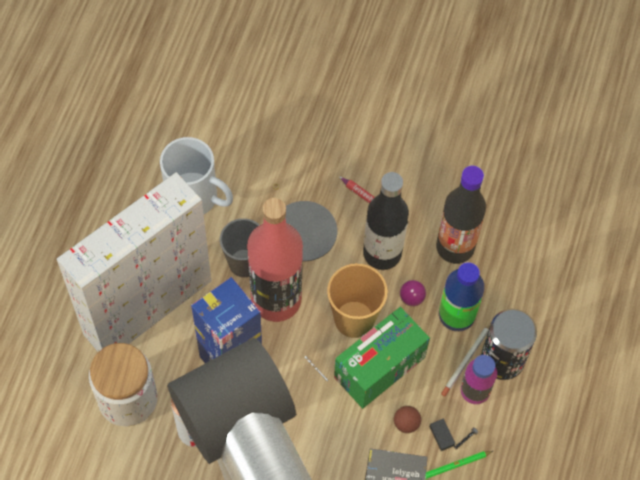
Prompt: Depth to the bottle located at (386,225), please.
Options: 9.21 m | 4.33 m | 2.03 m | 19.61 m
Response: 2.03 m

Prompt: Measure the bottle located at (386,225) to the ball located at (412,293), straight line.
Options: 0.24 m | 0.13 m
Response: 0.13 m

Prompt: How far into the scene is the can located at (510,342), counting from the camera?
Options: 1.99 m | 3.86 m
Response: 1.99 m

